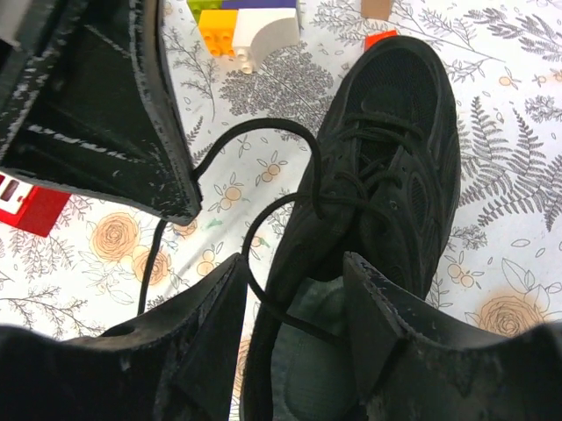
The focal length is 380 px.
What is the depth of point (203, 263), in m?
0.280
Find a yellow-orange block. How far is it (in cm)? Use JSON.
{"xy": [216, 25], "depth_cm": 30.8}
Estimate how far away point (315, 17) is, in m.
0.339
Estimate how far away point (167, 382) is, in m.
0.062
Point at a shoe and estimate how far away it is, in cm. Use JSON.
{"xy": [386, 180], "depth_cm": 18.0}
